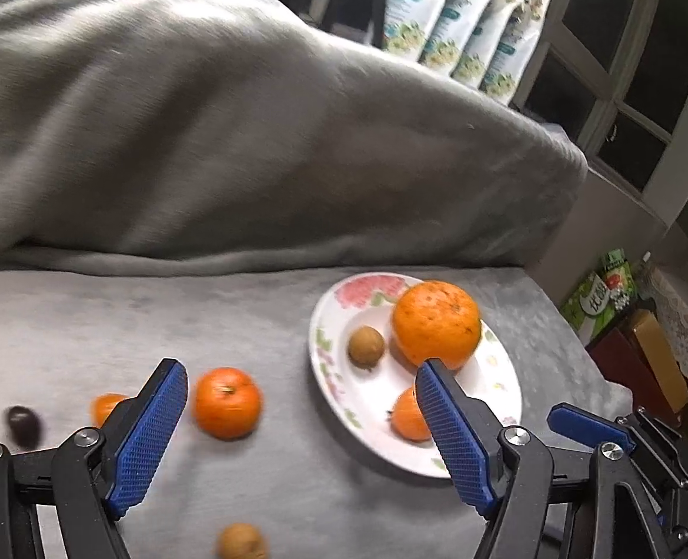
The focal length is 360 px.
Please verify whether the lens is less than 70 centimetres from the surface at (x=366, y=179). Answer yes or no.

Yes

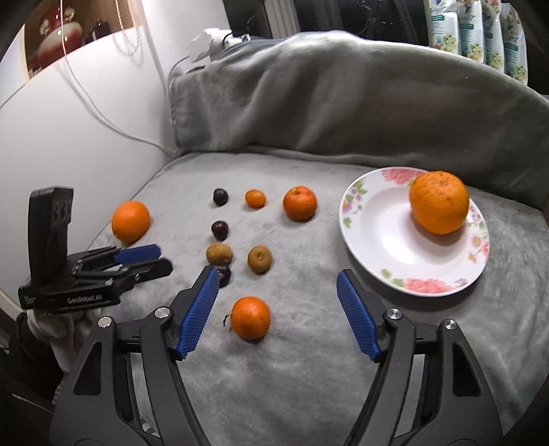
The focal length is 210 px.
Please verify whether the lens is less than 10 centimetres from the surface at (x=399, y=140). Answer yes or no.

No

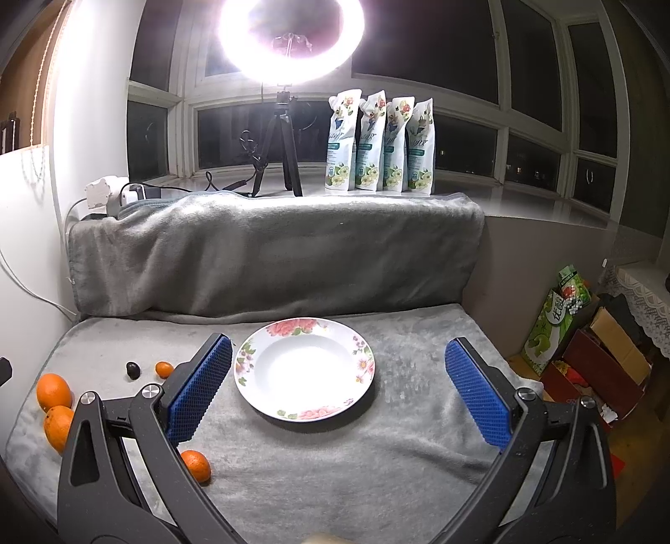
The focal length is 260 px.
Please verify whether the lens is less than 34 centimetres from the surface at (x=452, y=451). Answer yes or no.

Yes

